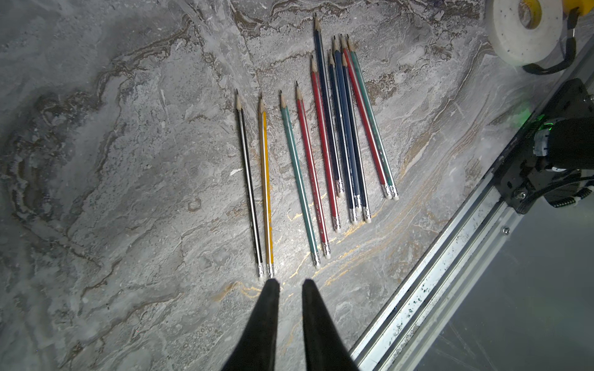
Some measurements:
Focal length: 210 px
Input: How far off is the pencils at (x=325, y=145) from the fingertips in each gripper direction? Round it.
Output: Roughly 0.04 metres to the right, 0.01 metres up and 0.16 metres forward.
Input: Tell me whether the white tape roll at (x=523, y=28) is left or right of the end effector.
Output: Should be right.
Input: Need the left-right offset of the metal rail at (x=450, y=273) wrt the fingertips. Round it.
Output: 0.22 metres to the right.
Input: In the wrist-mounted camera's picture, how far above or below the tool's aim does the white tape roll at (x=523, y=28) appear? Round it.
Output: 0.13 metres up in the tool frame.
Input: tcp to the white tape roll at (x=523, y=28) along the approach axis, how far
Round it.
Output: The white tape roll at (x=523, y=28): 0.26 metres.
